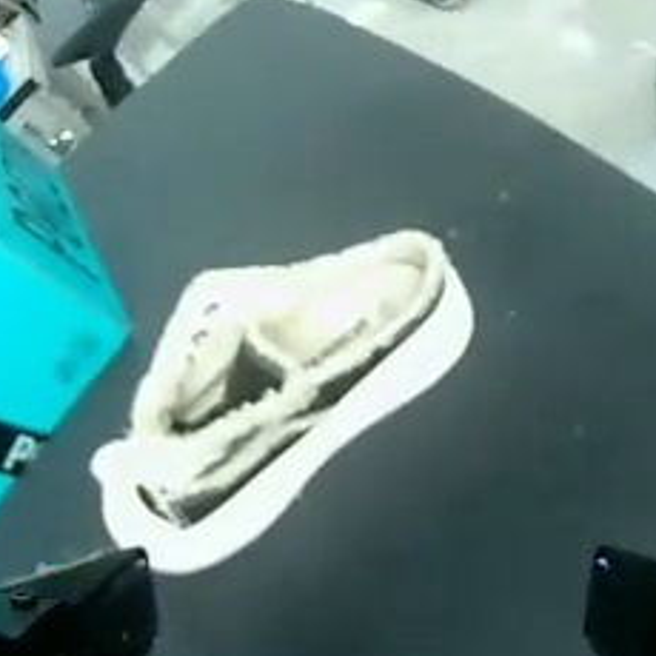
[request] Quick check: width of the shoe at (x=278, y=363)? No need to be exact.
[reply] 13 cm
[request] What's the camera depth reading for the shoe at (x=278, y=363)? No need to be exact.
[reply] 30 cm
